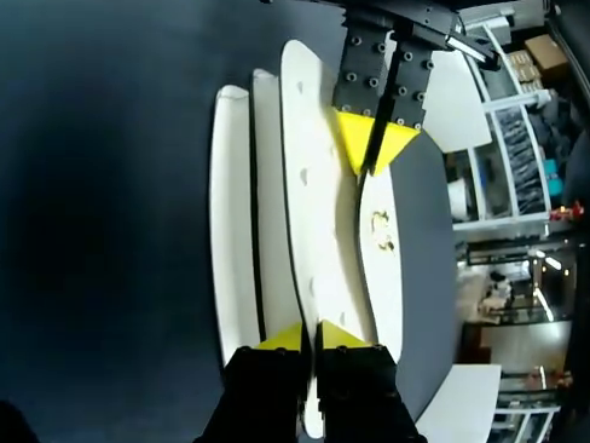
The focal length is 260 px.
Input: In terms of distance from the camera, does the bag @ column 310, row 193 exceed the surface at column 516, row 276?
Output: No.
Input: Is the gap between the camera and the surface at column 446, row 36 smaller than 4.7 centimetres?
Output: No.
Input: need distance the bag @ column 310, row 193 to the surface at column 498, row 281
Answer in centimeters. Roughly is fine. Digits only.
Output: 418
